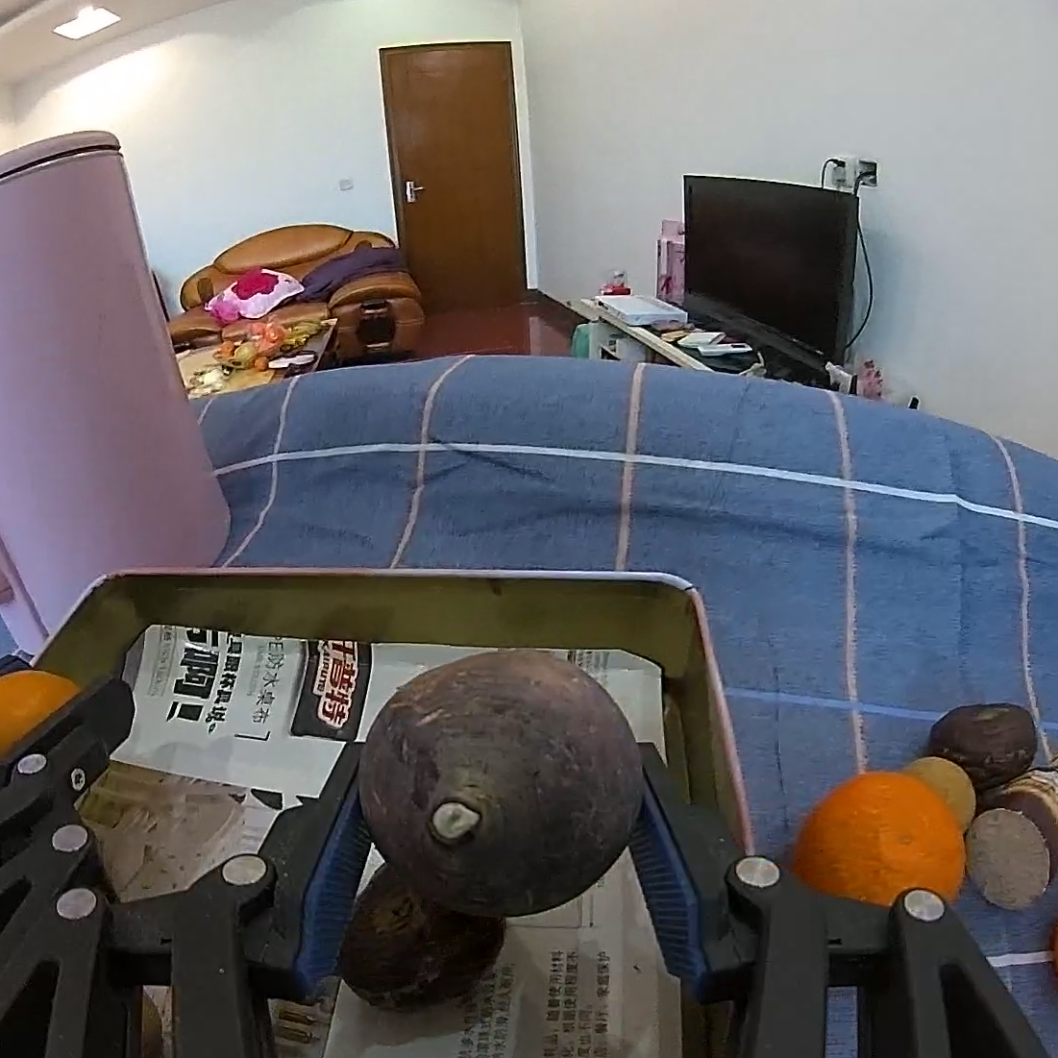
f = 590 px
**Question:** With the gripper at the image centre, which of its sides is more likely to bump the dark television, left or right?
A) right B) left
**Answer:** A)

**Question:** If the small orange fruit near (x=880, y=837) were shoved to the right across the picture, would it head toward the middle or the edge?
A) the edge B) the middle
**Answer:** A)

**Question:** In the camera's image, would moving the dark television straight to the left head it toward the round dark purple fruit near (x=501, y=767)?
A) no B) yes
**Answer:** B)

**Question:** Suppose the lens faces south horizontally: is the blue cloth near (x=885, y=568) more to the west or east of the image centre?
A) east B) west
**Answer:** B)

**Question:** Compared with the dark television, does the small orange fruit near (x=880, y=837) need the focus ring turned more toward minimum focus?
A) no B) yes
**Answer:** B)

